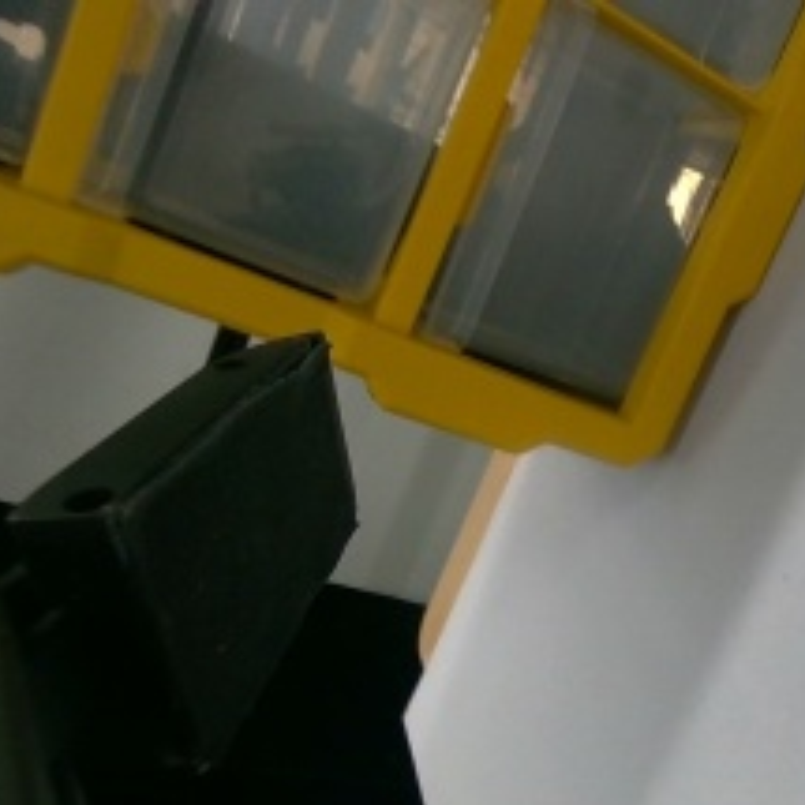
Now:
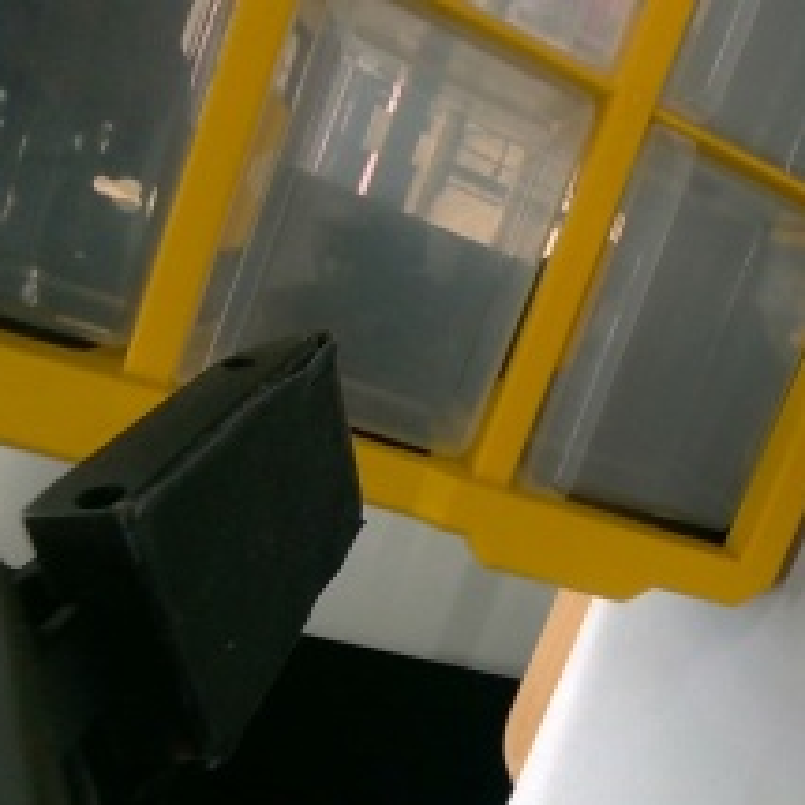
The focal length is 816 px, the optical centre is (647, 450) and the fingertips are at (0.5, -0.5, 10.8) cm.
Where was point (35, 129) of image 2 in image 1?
out of view
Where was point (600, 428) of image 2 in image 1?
[496, 289]
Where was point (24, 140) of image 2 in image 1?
out of view
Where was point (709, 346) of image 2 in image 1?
[604, 217]
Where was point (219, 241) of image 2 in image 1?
[117, 70]
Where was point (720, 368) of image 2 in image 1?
[616, 239]
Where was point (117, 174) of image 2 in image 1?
[17, 18]
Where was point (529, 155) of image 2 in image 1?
[439, 6]
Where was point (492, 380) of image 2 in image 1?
[395, 231]
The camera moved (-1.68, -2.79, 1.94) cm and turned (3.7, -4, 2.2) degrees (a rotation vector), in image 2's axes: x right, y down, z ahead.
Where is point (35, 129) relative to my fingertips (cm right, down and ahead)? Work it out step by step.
Same point in image 1: out of view, so can't triangulate
Estimated depth ~ 19.5 cm
Right of the camera ~ -14.8 cm
Down from the camera ~ -7.8 cm
Offset = (right, down, depth) - fingertips = (-14.8, -7.8, 19.5) - (0.5, -0.5, 10.8) = (-15.3, -7.3, 8.7) cm
Would closing now pinch that exact spot? no
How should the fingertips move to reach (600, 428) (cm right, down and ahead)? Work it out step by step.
Same point in image 1: (496, 289)
Lens distortion: small
Corrected for the turn = (496, 289) rotated by (-3.7, 4, -2.2) degrees = (551, 349)
Disparity in y = 349 - 428 = -79 px
Pixels from centre = 349 - 450 = -101 px
Depth = (focal length * move down - pixels from centre * move ahead) / disparity = (816 * (-2.79) - (-101) * 1.94) / (-79) = (-2276.64 - (-195.94)) / (-79) = -2080.7 / (-79) = 26.3 cm
Right of the camera = (x - centre x) * depth / focal length = (600 - 647) * 26.3 / 816 = -1.5 cm
Down from the camera = (y - centre y) * depth / focal length = (428 - 450) * 26.3 / 816 = -0.7 cm
Offset = (right, down, depth) - fingertips = (-1.5, -0.7, 26.3) - (0.5, -0.5, 10.8) = (-2.0, -0.2, 15.5) cm
Would closing now pinch that exact spot? no
